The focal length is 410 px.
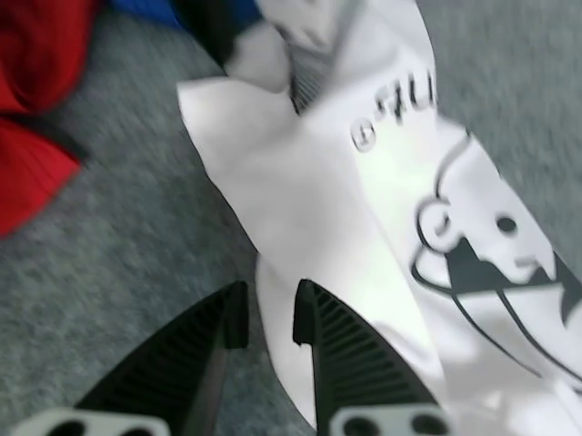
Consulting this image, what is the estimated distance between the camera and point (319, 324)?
10.6cm

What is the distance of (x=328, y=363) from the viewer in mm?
92

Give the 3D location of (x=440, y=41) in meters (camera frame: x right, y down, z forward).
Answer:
(0.080, -0.099, 0.231)

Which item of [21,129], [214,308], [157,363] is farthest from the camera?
[21,129]

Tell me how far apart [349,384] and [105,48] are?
0.196 m

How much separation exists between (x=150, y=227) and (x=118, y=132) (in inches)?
1.92

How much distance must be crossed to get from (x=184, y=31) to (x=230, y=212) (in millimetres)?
97

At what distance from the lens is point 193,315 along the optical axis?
10.6cm

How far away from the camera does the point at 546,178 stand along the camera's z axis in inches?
8.49

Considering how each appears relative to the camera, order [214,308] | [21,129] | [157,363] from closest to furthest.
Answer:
[157,363] < [214,308] < [21,129]

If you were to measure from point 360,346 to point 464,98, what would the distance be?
0.174 metres

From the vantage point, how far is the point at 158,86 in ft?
0.656

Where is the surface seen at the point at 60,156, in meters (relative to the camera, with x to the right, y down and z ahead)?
(-0.097, -0.025, 0.169)

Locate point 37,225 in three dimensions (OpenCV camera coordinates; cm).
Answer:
(-11.0, 0.3, 17.4)

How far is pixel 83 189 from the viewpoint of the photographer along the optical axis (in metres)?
0.181

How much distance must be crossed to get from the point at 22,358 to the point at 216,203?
97 millimetres

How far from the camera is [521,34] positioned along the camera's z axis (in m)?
0.241

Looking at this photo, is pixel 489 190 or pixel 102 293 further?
pixel 489 190

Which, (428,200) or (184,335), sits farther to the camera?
(428,200)

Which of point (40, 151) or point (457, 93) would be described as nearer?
point (40, 151)

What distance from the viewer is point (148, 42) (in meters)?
0.206

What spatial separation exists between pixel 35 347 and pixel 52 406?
0.078 feet

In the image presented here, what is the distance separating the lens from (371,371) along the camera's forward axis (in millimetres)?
90
